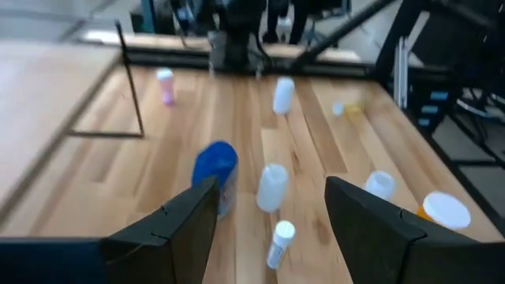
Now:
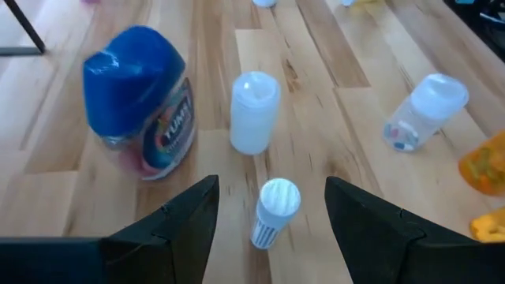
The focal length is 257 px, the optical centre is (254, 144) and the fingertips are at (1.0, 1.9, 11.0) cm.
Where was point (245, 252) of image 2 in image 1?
[262, 274]
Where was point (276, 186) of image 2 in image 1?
[284, 225]
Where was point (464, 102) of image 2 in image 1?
[393, 189]
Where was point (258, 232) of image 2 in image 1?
[271, 255]
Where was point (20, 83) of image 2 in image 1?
[130, 155]
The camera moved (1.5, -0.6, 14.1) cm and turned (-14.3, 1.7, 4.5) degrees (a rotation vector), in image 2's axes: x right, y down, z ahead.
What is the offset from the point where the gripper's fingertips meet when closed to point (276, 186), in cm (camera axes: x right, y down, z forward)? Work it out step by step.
Same point in image 1: (284, 225)
Lens distortion: small
With the camera's turn undone = (284, 225) rotated by (14.3, -1.7, -4.5) degrees = (279, 156)
Parallax in y = 156 - 186 = -30 px
Pixels from centre = 156 - 144 = 12 px
Depth = (focal length * move down - pixels from centre * move ahead) / parallax = (257 * (-0.6) - 12 * 14.1) / (-30) = (-154.2 - 169.2) / (-30) = -323.4 / (-30) = 10.8 cm
Right of the camera = (x - centre x) * depth / focal length = (276 - 254) * 10.8 / 257 = 0.9 cm
Down from the camera = (y - centre y) * depth / focal length = (186 - 144) * 10.8 / 257 = 1.8 cm
Offset = (right, down, depth) - fingertips = (0.9, 1.8, 10.8) - (1.0, 1.9, 11.0) = (-0.1, -0.1, -0.2) cm
If I closed now, would that point be between the fingertips? yes
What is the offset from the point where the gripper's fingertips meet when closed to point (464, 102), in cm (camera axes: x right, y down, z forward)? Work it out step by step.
Same point in image 1: (393, 189)
Lens distortion: small
With the camera's turn undone = (393, 189) rotated by (14.3, -1.7, -4.5) degrees = (383, 114)
Parallax in x = 383 - 464 = -81 px
Pixels from centre = 383 - 254 = 129 px
Depth = (focal length * move right - pixels from centre * move ahead) / parallax = (257 * 1.5 - 129 * 14.1) / (-81) = (385.5 - 1818.9) / (-81) = -1433.4 / (-81) = 17.7 cm
Right of the camera: about 14.7 cm
Down from the camera: about -2.9 cm
Offset = (right, down, depth) - fingertips = (14.7, -2.9, 17.7) - (1.0, 1.9, 11.0) = (13.7, -4.8, 6.7) cm
If I closed now, would that point be between the fingertips? no
